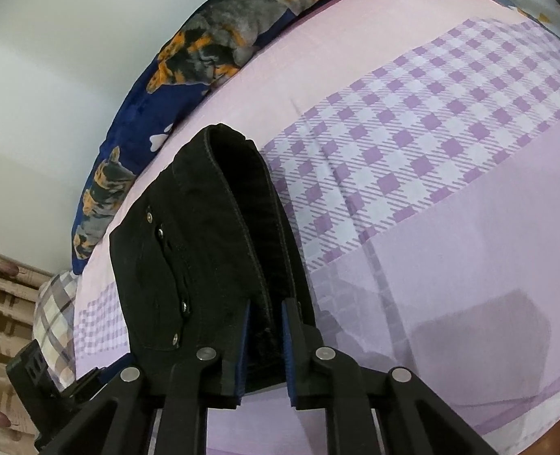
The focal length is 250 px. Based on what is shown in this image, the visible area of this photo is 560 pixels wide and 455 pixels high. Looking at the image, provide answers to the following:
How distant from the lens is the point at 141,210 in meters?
0.209

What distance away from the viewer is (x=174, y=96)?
1.222ft

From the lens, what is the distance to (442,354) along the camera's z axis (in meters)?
0.092

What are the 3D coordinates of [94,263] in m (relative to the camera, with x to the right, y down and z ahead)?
(-0.501, 0.090, 0.540)

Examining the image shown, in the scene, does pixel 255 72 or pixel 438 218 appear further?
pixel 255 72

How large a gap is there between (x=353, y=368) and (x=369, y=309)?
66 millimetres

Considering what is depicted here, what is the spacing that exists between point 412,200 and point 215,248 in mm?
116

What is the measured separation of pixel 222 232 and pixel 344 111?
5.81 inches

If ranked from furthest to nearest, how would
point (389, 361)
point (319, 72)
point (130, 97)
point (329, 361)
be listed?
1. point (130, 97)
2. point (319, 72)
3. point (389, 361)
4. point (329, 361)

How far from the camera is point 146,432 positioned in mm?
44

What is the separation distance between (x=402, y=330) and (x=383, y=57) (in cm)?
23.5

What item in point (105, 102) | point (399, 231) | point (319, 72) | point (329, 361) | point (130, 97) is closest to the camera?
point (329, 361)

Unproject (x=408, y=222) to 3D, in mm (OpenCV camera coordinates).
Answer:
(74, -4, 131)

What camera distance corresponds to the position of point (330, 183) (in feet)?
0.576

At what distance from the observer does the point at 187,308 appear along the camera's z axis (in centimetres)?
15.1

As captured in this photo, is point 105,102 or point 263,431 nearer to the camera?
point 263,431

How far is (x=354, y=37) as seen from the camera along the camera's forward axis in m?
0.225

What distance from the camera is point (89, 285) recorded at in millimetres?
523

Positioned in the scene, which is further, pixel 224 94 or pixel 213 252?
pixel 224 94

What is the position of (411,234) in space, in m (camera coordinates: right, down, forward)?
(0.074, 0.003, 0.127)

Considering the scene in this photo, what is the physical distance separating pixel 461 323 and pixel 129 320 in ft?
0.919

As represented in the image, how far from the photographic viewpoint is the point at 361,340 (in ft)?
0.402

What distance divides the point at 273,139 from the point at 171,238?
13.6 cm
